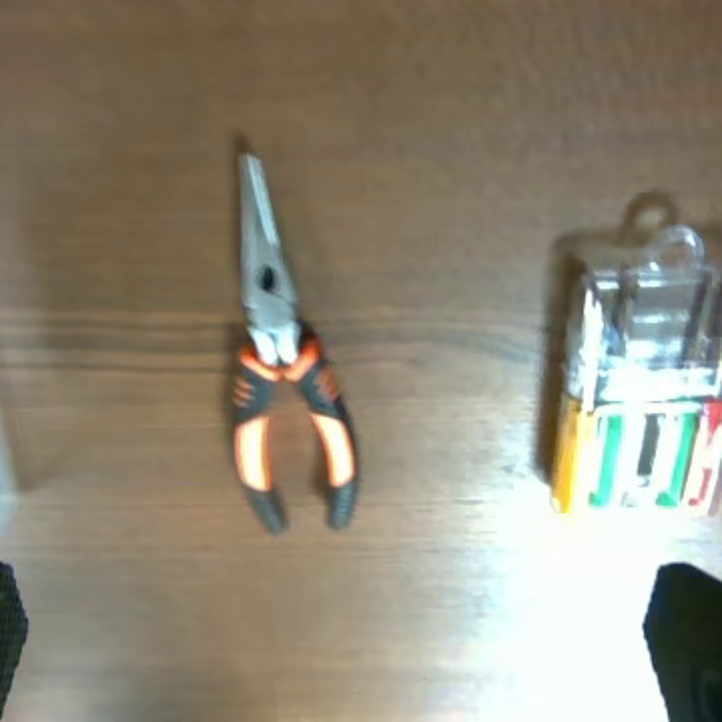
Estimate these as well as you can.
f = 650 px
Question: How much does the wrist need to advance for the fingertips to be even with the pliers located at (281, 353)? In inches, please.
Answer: 6.6 in

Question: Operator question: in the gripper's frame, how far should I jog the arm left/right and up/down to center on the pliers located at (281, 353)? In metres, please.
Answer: left by 0.021 m / down by 0.036 m

